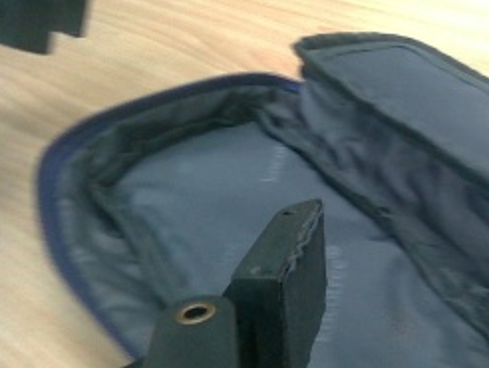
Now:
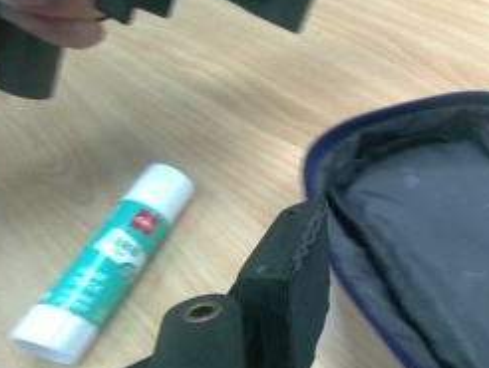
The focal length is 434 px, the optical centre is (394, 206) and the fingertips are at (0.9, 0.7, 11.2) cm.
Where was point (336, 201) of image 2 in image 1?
[97, 198]
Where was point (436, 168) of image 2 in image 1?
[213, 151]
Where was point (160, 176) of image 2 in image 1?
out of view
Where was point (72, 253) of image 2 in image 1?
out of view
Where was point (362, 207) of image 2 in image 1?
[129, 200]
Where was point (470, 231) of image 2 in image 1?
[239, 207]
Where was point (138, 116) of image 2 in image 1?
out of view
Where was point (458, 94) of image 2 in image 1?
[226, 77]
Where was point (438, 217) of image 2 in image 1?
[208, 198]
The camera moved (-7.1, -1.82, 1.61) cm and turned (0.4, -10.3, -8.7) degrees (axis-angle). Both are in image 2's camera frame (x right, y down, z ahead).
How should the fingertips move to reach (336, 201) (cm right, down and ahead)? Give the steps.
Same point in image 1: (97, 198)
Lens distortion: small
With the camera's turn undone = (97, 198) rotated by (-0.4, 10.3, 8.7) degrees = (204, 167)
Disparity in x = 204 − 336 = -132 px
Pixels from centre = 204 − 394 = -190 px
Depth = (focal length × move right − pixels from centre × move ahead) ÷ disparity = (434 × (-7.1) − (-190) × 1.61) ÷ (-132) = (-3081.4 − (-305.9)) ÷ (-132) = -2775.5 ÷ (-132) = 21.0 cm
Right of the camera = (x − centre x) × depth ÷ focal length = (336 − 394) × 21.0 ÷ 434 = -2.8 cm
Down from the camera = (y − centre y) × depth ÷ focal length = (201 − 206) × 21.0 ÷ 434 = -0.2 cm
From the fingertips = (right, down, depth) − fingertips = (-2.8, -0.2, 21.0) − (0.9, 0.7, 11.2) = (-3.7, -0.9, 9.8) cm
Between the fingers? no
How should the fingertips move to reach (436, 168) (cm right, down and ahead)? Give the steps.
Same point in image 1: (213, 151)
Lens distortion: small
With the camera's turn undone = (213, 151) rotated by (-0.4, 10.3, 8.7) degrees = (308, 137)
Disparity in x = 308 − 436 = -128 px
Pixels from centre = 308 − 394 = -86 px
Depth = (focal length × move right − pixels from centre × move ahead) ÷ disparity = (434 × (-7.1) − (-86) × 1.61) ÷ (-128) = (-3081.4 − (-138.46)) ÷ (-128) = -2942.94 ÷ (-128) = 23.0 cm
Right of the camera = (x − centre x) × depth ÷ focal length = (436 − 394) × 23.0 ÷ 434 = 2.2 cm
Down from the camera = (y − centre y) × depth ÷ focal length = (168 − 206) × 23.0 ÷ 434 = -2.0 cm
From the fingertips = (right, down, depth) − fingertips = (2.2, -2.0, 23.0) − (0.9, 0.7, 11.2) = (1.3, -2.7, 11.8) cm
Between the fingers? no
